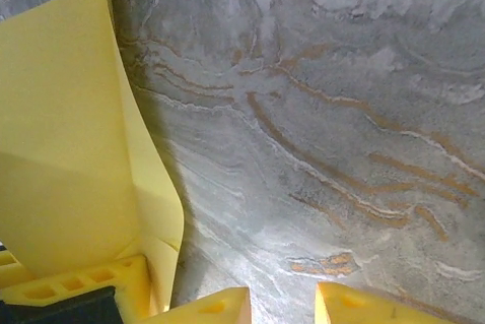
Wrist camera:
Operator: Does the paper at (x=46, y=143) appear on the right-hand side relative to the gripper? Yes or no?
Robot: no
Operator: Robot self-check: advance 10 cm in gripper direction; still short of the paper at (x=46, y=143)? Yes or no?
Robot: no
